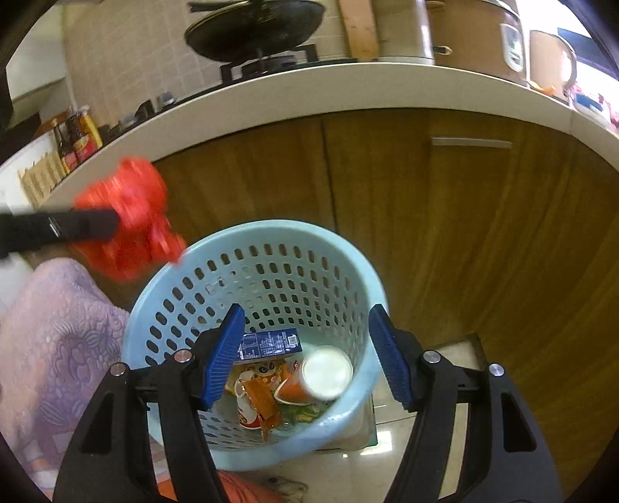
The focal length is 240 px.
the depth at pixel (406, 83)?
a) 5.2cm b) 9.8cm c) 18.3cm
c)
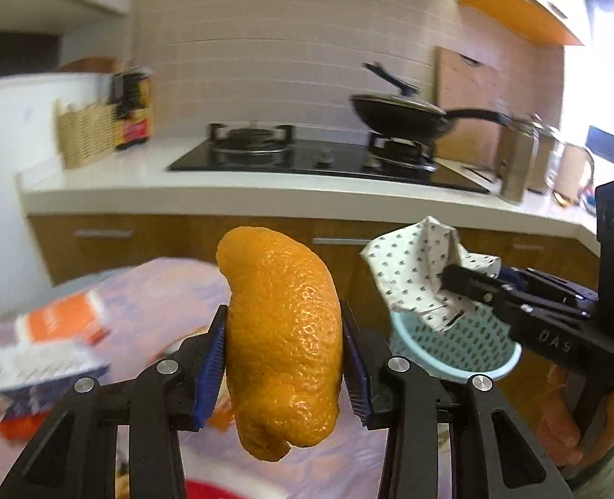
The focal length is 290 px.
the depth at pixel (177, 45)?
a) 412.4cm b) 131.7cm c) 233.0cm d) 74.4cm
d)
